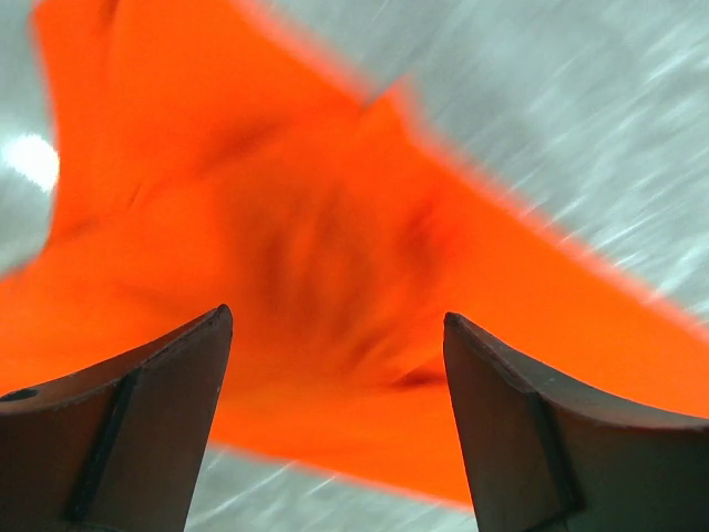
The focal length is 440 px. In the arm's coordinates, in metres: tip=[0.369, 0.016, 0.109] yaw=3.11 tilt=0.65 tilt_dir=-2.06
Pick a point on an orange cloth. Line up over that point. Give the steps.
Orange cloth: pixel (227, 177)
Where the gripper would land: (288, 250)
Error right in the image ~ -0.028 m
Error up in the image ~ 0.039 m
Image right, in the arm's axes = (cos(yaw), sin(yaw)) = (cos(3.11), sin(3.11)) = (-1.000, 0.032)
Image up, in the arm's axes = (-sin(yaw), cos(yaw)) = (-0.032, -1.000)
Move = error right * image right + error up * image up = -0.028 * (-1.000, 0.032) + 0.039 * (-0.032, -1.000) = (0.027, -0.040) m
Target = tip + move = (0.369, 0.016) + (0.027, -0.040) = (0.396, -0.024) m
Length of the move = sqrt(0.027**2 + (-0.040)**2) = 0.048 m
Lined up before the move (within 0.02 m)? 0.048 >= 0.02, so no
